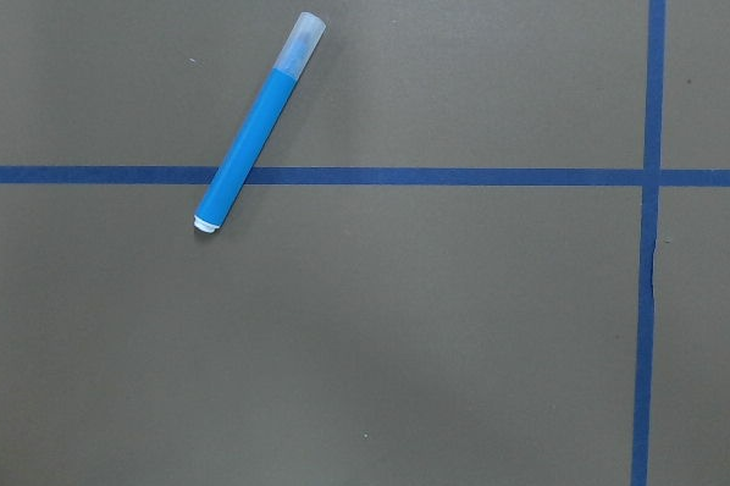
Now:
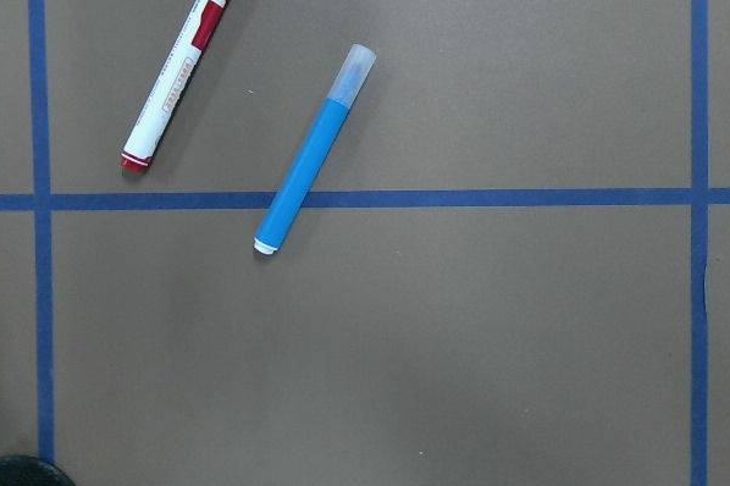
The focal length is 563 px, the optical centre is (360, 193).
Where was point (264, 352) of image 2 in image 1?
[205, 333]
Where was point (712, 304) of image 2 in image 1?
[659, 286]
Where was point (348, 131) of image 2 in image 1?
[296, 104]
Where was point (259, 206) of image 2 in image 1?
[200, 182]
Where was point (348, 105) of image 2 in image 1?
[295, 76]
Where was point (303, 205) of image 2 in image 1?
[247, 181]
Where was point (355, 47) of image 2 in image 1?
[304, 15]
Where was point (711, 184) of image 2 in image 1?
[662, 166]
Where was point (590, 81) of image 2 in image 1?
[546, 57]
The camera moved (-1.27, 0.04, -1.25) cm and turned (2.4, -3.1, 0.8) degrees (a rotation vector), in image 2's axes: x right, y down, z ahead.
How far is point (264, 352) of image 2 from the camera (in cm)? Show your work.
In image 1: (205, 333)
Lens distortion: small
With the camera's turn undone = (205, 333) rotated by (-2.4, 3.1, -0.8) degrees = (238, 358)
Parallax in x = 238 - 264 = -26 px
Pixels from centre = 238 - 360 = -122 px
Depth = (focal length × move right - pixels from centre × move ahead) / parallax = (563 × (-1.27) - (-122) × (-1.25)) / (-26) = (-715.01 - 152.5) / (-26) = -867.51 / (-26) = 33.4 cm
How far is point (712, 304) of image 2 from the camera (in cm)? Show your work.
In image 1: (659, 286)
Lens distortion: small
With the camera's turn undone = (659, 286) rotated by (-2.4, 3.1, -0.8) degrees = (703, 309)
Parallax in x = 703 - 712 = -9 px, too small to triangulate
Depth by eye ≈ 33.7 cm
